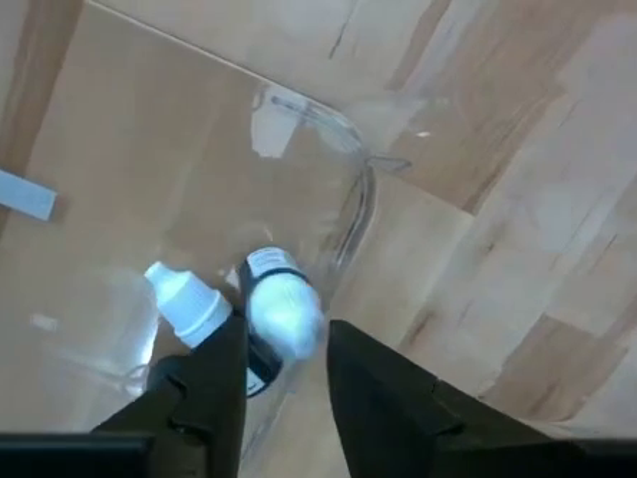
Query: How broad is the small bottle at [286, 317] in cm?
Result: Around 2.0 cm
